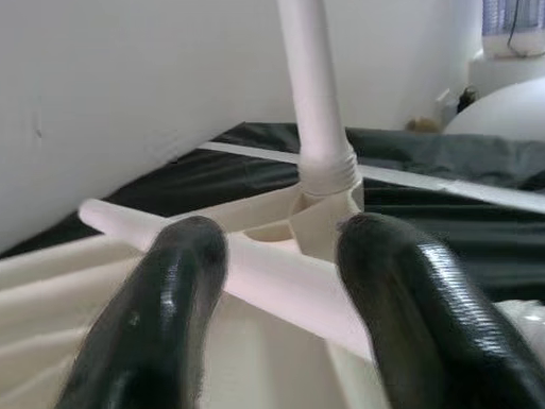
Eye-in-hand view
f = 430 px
Which sits further from the lens, point (18, 288) or point (381, 224)? -> point (18, 288)
270 centimeters: is point (532, 6) farther than that from the camera? -> No.
depth of point (17, 280)
Use cm. -> 34.4
Estimate the distance that separates point (532, 6) and point (7, 131). Use cm. -> 128.5
In this image, which is closer: point (7, 131) or point (535, 237)? -> point (535, 237)
Kindly provide the distance between point (535, 237) and point (381, 224). Use cm. -> 31.7
Tell me the distance from the viewpoint to point (486, 139). Use cm. -> 49.3
